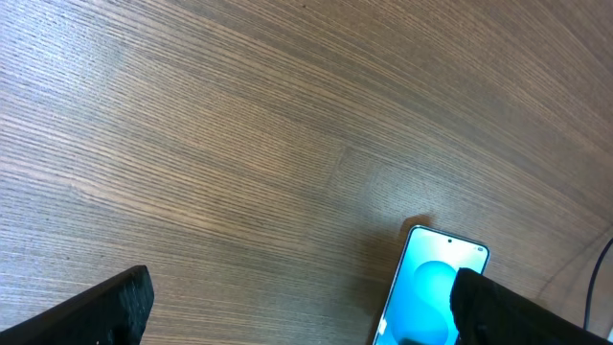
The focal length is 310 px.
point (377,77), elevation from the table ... 0.000 m
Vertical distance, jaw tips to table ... 0.144 m
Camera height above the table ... 0.224 m
